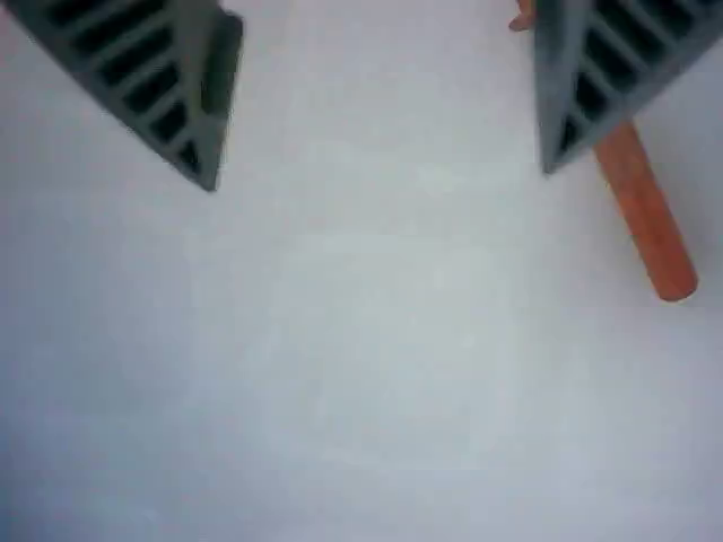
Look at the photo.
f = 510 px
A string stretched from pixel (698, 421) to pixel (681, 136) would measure 13.1 centimetres.
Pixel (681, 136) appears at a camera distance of 24.4 centimetres.
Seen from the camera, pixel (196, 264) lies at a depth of 22.8 centimetres.
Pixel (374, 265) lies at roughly 23.1 centimetres from the camera.
